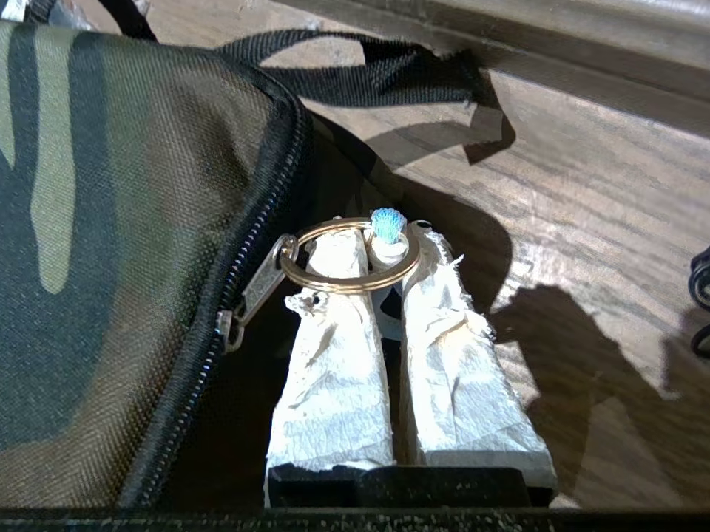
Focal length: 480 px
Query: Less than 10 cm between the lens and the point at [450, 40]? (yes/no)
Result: No.
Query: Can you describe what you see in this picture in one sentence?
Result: My two white-wrapped gripper fingers are at a gold-coloured ring attached to the zipper pull of a camouflage bag, which rests on a wood-grain surface.
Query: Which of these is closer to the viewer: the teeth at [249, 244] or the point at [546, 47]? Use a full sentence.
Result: Of the two, the teeth at [249, 244] and the point at [546, 47], the one nearest the camera is the teeth at [249, 244].
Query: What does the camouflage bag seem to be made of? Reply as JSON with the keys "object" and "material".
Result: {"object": "camouflage bag", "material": "woven fabric"}
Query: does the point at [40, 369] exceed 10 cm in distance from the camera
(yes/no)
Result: Yes.
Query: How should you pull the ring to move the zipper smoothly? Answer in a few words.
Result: Gently, along the zipper's track.
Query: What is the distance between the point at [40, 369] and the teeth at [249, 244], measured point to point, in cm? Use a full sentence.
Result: distance from the point at [40, 369] to the teeth at [249, 244] is roughly 9.4 cm
